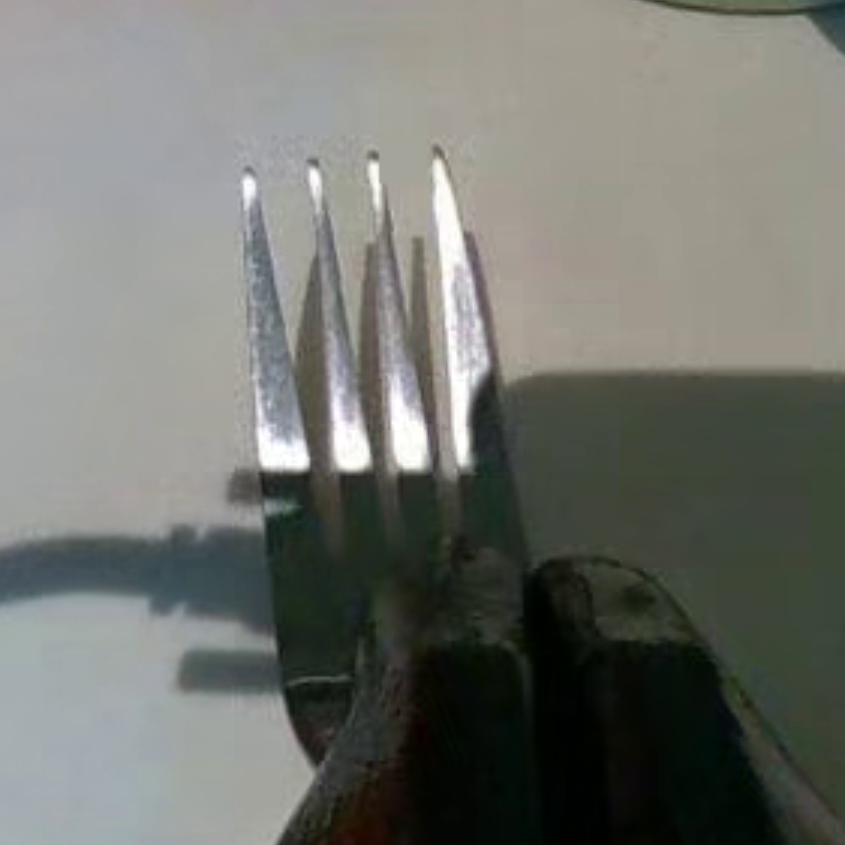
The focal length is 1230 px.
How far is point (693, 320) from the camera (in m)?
0.14
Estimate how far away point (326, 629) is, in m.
0.12
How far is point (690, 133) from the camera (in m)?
0.16
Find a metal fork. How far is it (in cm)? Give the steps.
Pixel: (404, 473)
Edges: (260, 466), (502, 439)
Apparent size = √((502 - 260)² + (466 - 439)²) = 244 px
Real size ≈ 2.6 cm
Distance = focal length × real size / apparent size = 1230 × 2.6 / 244 = 13.1 cm
